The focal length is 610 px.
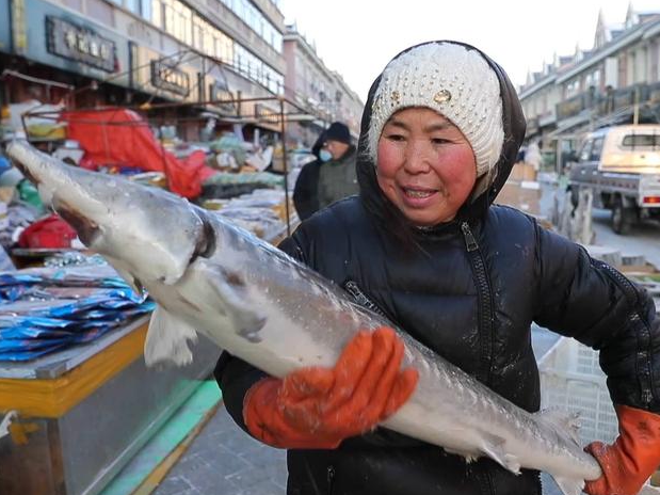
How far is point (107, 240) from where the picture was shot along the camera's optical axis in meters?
1.08

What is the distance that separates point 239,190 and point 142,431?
9.31 m

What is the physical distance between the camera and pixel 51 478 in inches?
107

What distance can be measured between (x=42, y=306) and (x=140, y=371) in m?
0.66

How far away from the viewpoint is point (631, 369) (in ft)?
5.49

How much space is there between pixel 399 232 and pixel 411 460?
57cm

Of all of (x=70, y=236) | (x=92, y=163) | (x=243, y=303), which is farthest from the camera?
(x=92, y=163)

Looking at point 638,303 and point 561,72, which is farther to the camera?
point 561,72

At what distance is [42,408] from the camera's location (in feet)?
8.78

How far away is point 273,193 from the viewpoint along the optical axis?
37.3 ft

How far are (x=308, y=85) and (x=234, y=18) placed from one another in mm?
32593

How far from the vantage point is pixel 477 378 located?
1.58 meters

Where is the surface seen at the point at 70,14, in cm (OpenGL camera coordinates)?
(-616, 554, -1442)

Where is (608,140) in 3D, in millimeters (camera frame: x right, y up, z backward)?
(7178, 2764, -15613)

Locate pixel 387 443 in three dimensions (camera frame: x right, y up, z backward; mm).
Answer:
(144, -488, -1515)

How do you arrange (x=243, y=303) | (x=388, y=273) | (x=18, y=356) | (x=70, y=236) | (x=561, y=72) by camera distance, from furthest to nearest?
1. (x=561, y=72)
2. (x=70, y=236)
3. (x=18, y=356)
4. (x=388, y=273)
5. (x=243, y=303)

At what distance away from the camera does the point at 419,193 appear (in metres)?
1.49

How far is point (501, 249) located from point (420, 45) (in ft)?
1.86

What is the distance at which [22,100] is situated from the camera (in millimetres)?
14186

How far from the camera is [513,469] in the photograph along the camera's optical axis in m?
1.50

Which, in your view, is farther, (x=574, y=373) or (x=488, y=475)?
(x=574, y=373)

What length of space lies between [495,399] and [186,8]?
88.5 feet

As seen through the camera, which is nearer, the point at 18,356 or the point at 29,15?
the point at 18,356
